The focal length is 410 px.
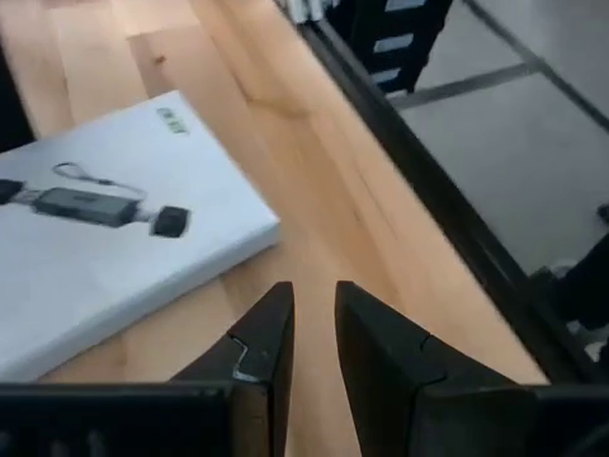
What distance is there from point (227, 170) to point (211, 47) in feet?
0.319

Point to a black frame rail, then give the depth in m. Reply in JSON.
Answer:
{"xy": [434, 191], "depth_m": 0.184}

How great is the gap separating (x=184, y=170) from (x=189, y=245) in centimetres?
3.4

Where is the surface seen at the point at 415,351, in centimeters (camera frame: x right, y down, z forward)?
(1.8, 2.0, 6.9)

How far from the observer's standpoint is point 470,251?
0.554 feet

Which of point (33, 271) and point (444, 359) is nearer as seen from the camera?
point (444, 359)

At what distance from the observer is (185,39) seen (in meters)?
0.220

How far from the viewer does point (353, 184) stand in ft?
0.591

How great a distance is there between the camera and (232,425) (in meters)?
0.035

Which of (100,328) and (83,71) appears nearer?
(100,328)

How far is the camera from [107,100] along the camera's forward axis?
0.622ft

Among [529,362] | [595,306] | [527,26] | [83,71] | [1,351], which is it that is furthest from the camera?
[527,26]

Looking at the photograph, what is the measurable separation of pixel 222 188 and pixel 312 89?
86 millimetres

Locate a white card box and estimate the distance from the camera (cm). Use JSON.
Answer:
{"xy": [67, 235], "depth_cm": 13.7}

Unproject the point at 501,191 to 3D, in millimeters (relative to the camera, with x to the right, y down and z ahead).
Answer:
(508, -97, 1082)

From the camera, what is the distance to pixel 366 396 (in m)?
0.080

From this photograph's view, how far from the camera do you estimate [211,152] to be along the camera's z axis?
16.4cm

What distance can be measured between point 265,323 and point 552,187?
1238 mm

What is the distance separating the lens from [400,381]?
0.210ft
